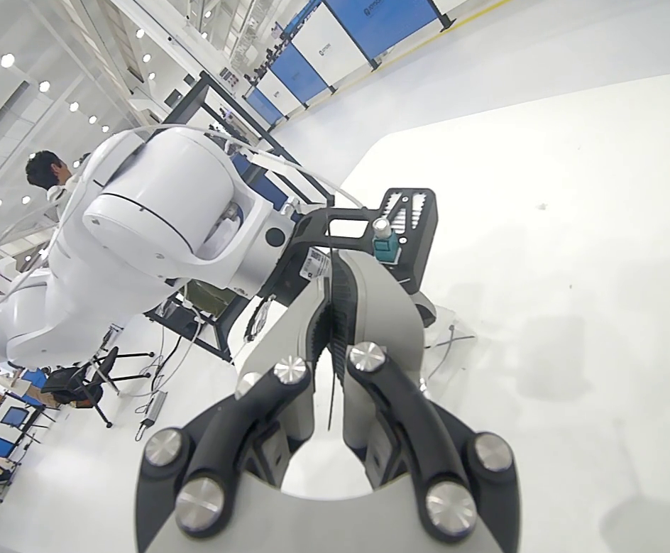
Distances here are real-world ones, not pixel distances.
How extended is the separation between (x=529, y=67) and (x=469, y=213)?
2.058 meters

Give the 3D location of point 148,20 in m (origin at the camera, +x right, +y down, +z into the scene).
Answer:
(-2.242, -3.132, 3.864)

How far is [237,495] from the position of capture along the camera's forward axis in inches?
2.43

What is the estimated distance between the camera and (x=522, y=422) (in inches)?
9.67

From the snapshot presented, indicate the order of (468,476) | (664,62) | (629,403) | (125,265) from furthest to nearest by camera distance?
(664,62), (125,265), (629,403), (468,476)

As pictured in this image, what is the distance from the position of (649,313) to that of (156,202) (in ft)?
1.119

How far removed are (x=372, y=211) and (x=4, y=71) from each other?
6253 millimetres

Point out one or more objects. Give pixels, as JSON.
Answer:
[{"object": "zip tie", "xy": [333, 385]}]

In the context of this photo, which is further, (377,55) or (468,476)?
(377,55)

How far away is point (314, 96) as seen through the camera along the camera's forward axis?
5.339m

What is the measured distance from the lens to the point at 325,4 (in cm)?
397.7

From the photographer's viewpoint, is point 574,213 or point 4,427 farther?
point 4,427

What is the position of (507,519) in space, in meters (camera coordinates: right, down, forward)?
(0.032, 0.045, 0.062)

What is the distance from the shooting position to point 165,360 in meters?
3.550

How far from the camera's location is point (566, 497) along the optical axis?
7.98 inches

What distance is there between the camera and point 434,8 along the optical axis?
335.1 cm

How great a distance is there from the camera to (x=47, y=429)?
14.652 ft

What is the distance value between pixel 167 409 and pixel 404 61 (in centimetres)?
434.9
